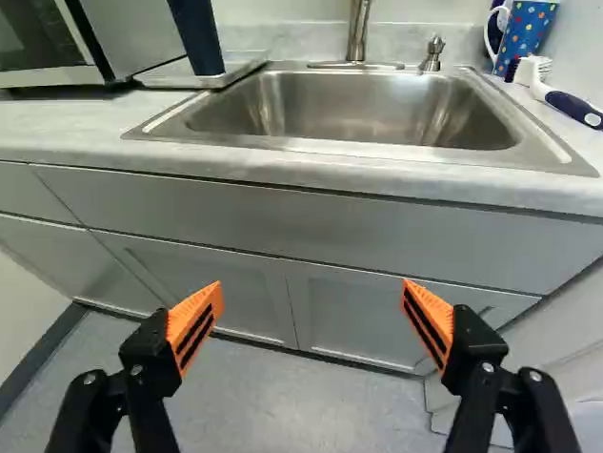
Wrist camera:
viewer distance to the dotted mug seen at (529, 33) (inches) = 17.9
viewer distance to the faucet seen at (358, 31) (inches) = 23.1
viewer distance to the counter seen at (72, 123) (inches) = 16.7
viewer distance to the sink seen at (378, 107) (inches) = 25.0
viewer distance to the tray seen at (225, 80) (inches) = 20.4
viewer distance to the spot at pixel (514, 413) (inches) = 3.7
